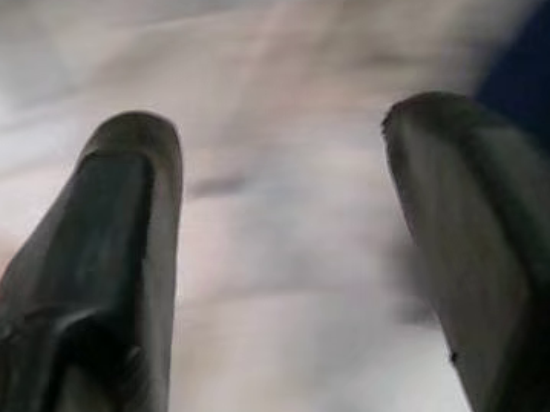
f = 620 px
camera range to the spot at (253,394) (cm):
82.0
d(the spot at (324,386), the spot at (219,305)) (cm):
17.8
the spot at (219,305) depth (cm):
88.0
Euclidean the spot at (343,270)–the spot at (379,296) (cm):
6.2
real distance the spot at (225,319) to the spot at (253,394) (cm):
10.8
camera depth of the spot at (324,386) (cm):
83.3
